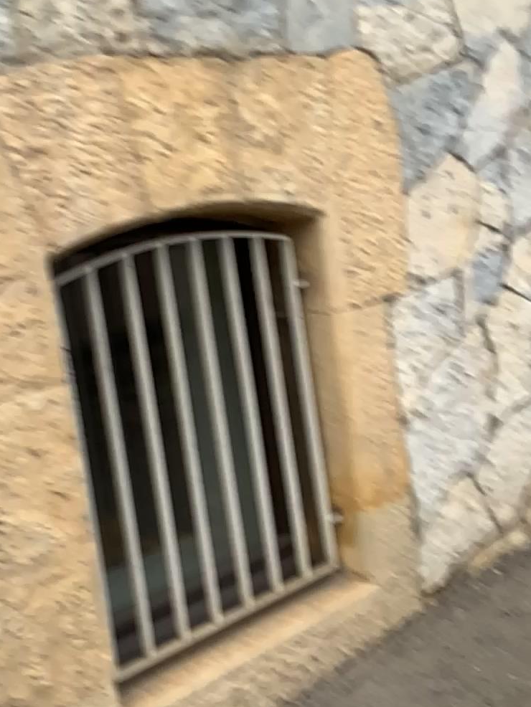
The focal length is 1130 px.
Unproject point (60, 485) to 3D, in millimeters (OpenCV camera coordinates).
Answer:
(-420, 270, 2318)

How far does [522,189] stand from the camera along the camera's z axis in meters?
3.58

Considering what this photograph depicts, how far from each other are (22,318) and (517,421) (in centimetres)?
185

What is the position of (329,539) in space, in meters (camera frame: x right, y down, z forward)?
(0.17, 0.50, 3.11)

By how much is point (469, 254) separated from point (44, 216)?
4.99ft

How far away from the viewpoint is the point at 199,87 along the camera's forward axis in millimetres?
2606

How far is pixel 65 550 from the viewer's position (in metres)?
2.33

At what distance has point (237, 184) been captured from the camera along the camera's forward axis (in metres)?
2.69

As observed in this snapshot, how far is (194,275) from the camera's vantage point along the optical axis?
2704 millimetres

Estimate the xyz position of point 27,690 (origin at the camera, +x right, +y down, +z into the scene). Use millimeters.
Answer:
(-470, 664, 2263)

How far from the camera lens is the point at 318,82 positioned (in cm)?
288

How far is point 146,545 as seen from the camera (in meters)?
2.60

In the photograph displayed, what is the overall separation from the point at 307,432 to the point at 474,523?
695 millimetres

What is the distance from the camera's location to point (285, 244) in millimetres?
2926

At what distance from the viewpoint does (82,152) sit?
236 centimetres
